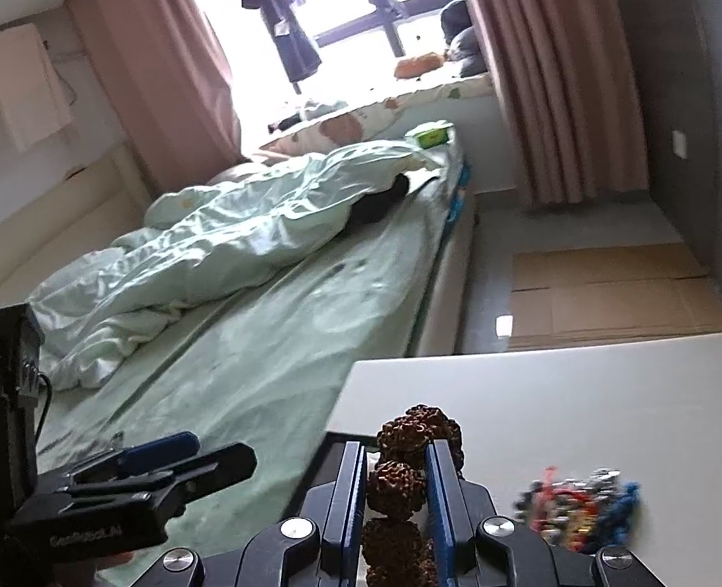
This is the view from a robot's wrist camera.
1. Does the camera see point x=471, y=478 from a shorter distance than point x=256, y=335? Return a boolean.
True
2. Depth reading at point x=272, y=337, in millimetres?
578mm
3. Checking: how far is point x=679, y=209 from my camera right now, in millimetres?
1050mm
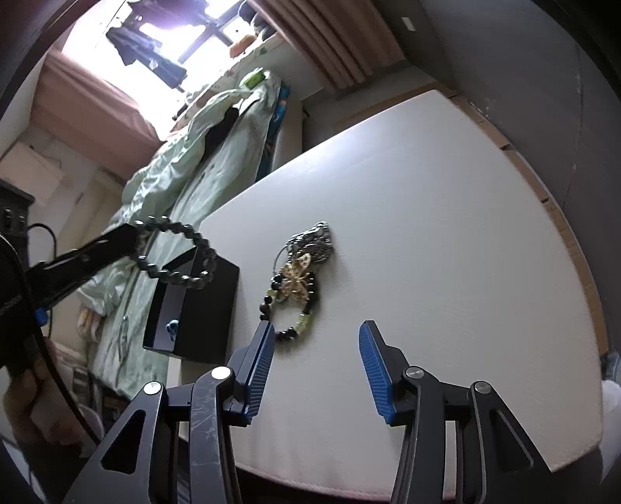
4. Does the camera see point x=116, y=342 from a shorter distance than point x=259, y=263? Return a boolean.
False
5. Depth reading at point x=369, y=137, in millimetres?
232mm
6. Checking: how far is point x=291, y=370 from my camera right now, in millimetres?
168mm
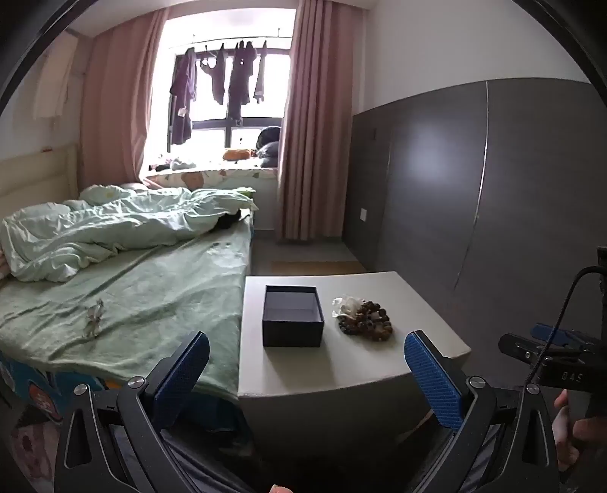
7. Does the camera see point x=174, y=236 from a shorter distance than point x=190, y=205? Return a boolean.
True
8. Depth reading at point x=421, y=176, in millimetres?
993mm
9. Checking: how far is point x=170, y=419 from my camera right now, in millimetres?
64mm
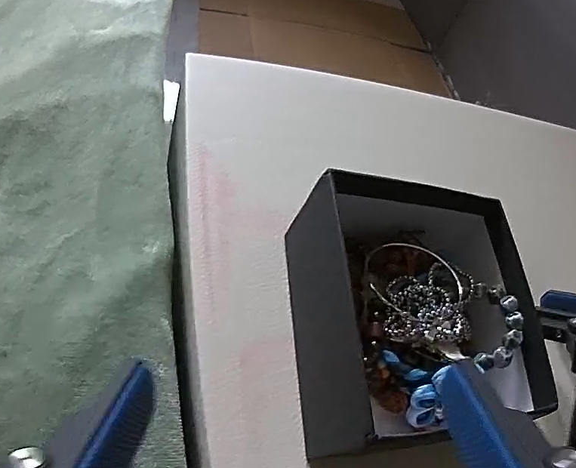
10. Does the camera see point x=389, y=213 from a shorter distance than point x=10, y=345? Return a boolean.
False
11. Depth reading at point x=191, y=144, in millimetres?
256mm
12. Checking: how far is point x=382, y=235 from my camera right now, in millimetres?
238mm
